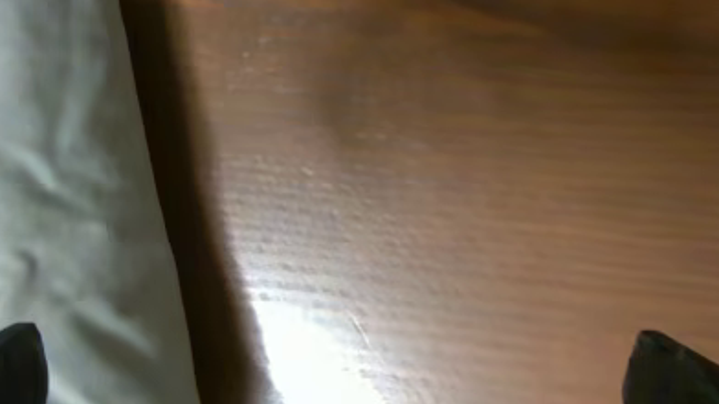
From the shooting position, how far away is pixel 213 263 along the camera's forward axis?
0.643 feet

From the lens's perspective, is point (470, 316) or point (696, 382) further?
point (470, 316)

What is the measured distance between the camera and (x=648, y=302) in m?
0.19

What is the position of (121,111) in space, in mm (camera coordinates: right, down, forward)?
(-75, -29, 183)

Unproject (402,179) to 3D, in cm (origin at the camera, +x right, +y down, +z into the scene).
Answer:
(1.3, -0.7, 18.7)

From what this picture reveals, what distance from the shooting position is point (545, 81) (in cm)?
18.0

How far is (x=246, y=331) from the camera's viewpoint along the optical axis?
199 mm

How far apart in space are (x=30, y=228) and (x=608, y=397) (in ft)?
0.61

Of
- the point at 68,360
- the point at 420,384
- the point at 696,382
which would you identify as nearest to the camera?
the point at 696,382

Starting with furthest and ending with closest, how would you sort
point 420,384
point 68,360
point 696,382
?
point 420,384 > point 68,360 > point 696,382

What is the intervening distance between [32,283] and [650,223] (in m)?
0.19

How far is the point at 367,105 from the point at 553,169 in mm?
60

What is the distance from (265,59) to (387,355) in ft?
0.34

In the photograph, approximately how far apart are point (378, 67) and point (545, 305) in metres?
0.09

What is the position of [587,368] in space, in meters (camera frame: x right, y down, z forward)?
(0.071, 0.051, 0.192)

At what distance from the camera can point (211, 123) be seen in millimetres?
189

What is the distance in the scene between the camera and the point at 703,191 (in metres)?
0.18

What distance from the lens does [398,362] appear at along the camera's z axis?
19.7 cm

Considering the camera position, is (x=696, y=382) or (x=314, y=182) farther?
(x=314, y=182)

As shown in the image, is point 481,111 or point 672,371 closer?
point 672,371

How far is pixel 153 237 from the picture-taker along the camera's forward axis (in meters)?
0.19

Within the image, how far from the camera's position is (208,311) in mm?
199

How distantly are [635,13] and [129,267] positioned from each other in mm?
171
